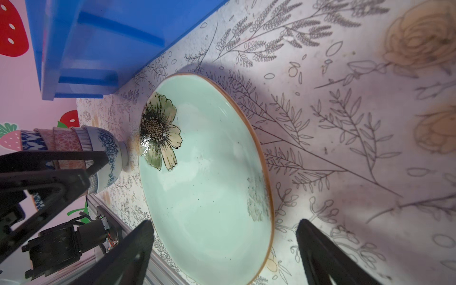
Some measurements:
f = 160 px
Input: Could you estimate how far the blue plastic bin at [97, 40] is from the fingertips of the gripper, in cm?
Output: 18.3 centimeters.
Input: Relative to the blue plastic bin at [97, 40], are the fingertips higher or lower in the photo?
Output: Lower.
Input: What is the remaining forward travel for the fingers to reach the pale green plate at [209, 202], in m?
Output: 0.055 meters.
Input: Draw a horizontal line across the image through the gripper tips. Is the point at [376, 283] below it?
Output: Yes.
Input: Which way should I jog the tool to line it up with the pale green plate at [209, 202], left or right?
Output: Left.
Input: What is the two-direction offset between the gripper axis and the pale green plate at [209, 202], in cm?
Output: 1.4 centimeters to the left, 3.8 centimeters down.
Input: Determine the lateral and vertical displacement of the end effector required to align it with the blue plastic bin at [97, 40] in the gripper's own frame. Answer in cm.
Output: 11.3 centimeters to the left, 9.7 centimeters up.
